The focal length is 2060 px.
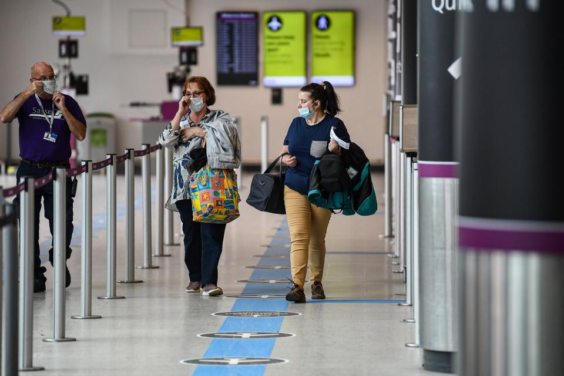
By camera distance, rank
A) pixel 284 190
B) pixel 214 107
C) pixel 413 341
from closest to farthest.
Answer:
pixel 413 341, pixel 284 190, pixel 214 107

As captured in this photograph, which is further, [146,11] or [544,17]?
[146,11]

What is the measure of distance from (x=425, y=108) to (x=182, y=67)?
32.0 m

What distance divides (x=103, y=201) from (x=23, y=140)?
596 inches

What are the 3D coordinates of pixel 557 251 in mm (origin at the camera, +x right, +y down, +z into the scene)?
(677, 155, 5047)

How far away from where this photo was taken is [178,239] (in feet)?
69.4

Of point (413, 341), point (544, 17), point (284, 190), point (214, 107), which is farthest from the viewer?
point (214, 107)

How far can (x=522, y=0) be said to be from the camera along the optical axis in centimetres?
511

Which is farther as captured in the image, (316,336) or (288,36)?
(288,36)

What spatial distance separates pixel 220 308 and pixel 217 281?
2027 mm

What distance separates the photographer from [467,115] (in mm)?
5352

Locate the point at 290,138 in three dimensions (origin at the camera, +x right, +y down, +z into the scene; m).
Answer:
(0.06, -0.32, 13.33)

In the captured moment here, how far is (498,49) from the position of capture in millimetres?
5187

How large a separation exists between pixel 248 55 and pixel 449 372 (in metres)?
32.8

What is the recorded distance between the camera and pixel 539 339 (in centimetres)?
508

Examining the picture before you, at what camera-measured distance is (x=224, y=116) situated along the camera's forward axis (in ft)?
45.2

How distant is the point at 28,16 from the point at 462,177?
3818 cm

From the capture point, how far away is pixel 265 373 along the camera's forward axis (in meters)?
9.44

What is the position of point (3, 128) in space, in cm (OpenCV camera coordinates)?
(-586, -126, 4328)

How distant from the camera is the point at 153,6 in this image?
42.3 metres

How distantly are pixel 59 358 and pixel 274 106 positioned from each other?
32.3 m

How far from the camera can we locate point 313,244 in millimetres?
13516
